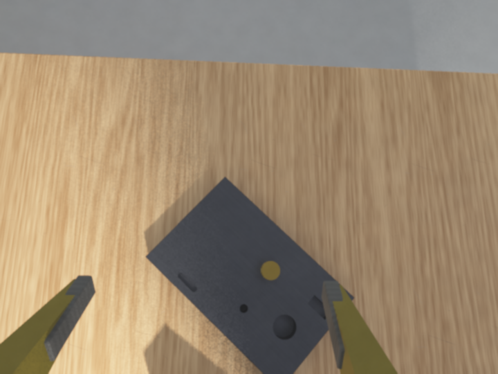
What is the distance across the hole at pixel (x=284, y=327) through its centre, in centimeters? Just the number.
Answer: 2
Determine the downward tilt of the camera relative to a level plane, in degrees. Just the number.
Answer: 77
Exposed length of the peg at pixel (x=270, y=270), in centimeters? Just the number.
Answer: 1
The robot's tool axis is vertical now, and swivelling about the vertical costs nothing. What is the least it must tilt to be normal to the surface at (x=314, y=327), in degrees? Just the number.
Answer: 0
